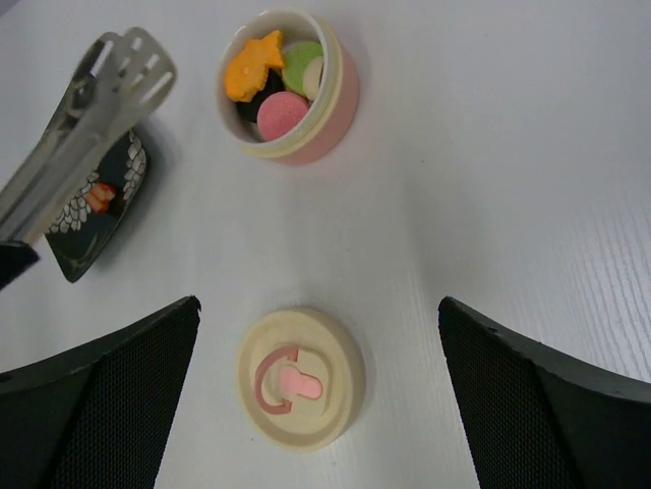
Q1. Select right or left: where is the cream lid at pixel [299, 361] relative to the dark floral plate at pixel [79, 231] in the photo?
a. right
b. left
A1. a

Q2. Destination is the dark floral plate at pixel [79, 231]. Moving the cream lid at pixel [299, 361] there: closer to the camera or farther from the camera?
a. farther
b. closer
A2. a

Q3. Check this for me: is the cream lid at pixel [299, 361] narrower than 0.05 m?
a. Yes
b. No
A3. b

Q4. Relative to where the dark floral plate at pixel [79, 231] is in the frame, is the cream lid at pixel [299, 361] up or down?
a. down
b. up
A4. a

